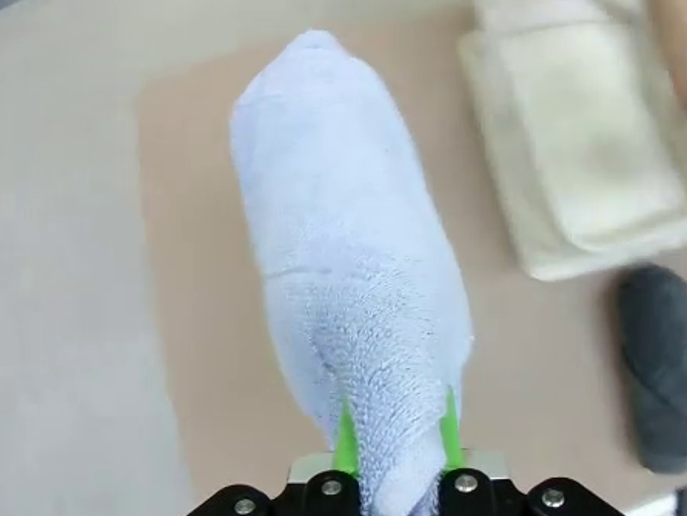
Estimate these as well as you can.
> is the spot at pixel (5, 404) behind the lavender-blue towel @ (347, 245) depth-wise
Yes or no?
yes
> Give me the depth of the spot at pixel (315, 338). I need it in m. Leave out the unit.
0.152
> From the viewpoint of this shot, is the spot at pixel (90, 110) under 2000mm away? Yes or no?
yes
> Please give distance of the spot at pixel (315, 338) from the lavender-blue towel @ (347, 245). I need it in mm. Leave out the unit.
28
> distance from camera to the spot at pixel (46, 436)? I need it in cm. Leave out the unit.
146.9
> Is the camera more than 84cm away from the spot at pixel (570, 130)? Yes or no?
no
